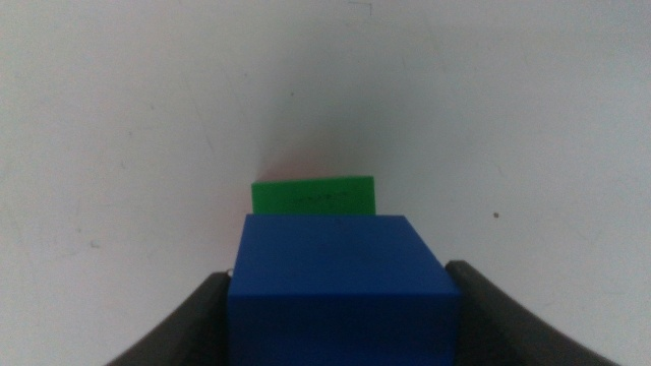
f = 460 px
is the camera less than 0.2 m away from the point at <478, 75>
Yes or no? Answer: No.
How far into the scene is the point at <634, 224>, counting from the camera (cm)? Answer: 30.4 cm.
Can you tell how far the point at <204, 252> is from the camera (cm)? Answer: 27.2 cm.
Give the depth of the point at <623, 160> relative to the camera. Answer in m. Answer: 0.303 m.
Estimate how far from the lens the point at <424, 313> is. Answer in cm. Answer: 11.3 cm.
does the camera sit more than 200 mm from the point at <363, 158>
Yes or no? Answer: Yes.
